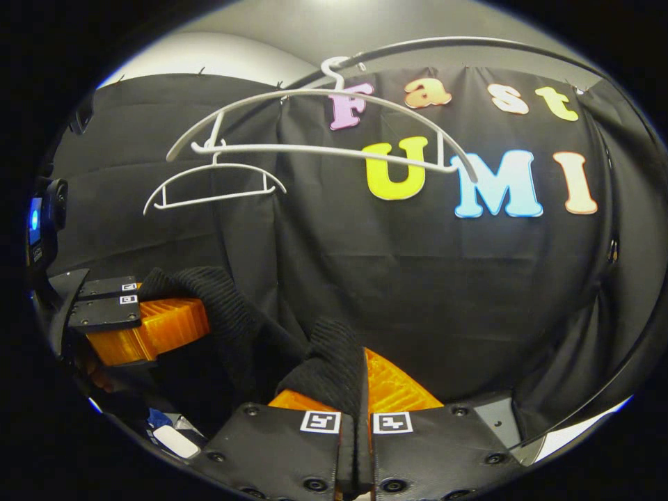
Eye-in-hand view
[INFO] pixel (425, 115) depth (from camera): 73.2 cm
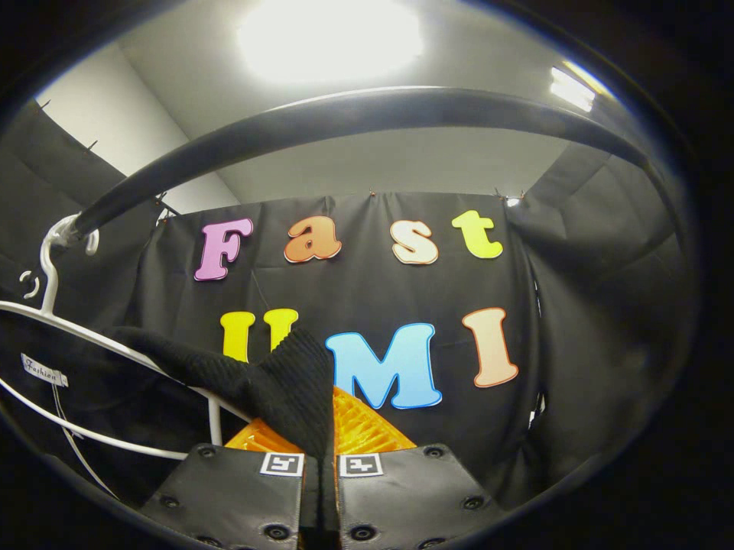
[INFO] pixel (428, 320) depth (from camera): 71.5 cm
